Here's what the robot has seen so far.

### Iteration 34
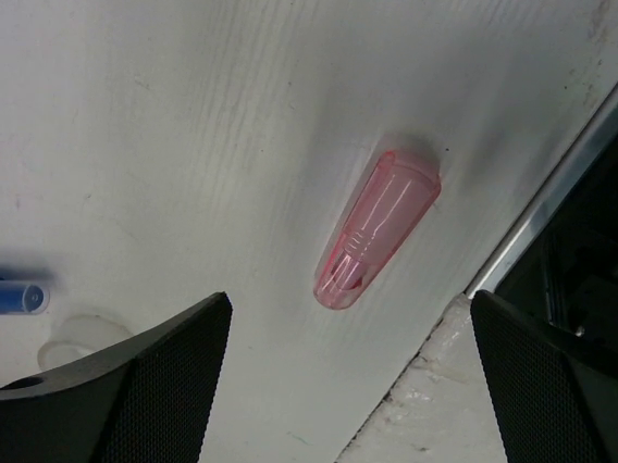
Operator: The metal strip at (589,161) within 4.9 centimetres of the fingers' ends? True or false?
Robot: false

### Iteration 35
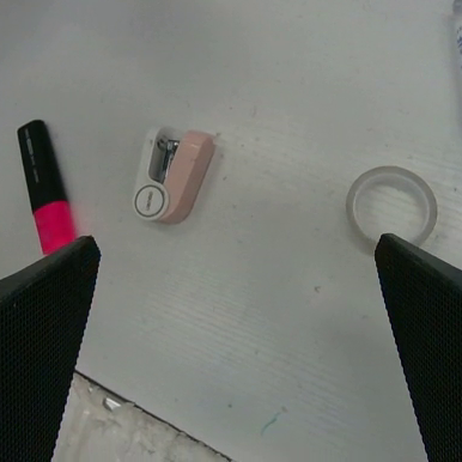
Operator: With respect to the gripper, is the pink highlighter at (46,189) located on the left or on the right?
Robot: left

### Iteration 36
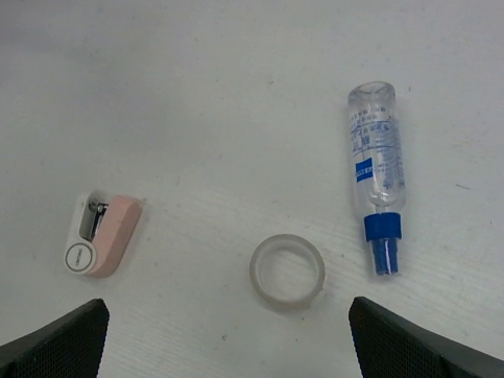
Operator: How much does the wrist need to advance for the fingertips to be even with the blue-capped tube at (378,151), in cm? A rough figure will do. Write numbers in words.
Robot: fourteen centimetres
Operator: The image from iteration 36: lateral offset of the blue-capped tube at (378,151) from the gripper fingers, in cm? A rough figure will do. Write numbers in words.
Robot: ten centimetres to the right
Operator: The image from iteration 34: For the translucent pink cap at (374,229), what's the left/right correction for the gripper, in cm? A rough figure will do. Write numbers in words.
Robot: one centimetre to the right
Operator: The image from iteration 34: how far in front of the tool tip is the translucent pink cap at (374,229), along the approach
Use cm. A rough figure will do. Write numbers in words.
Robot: four centimetres
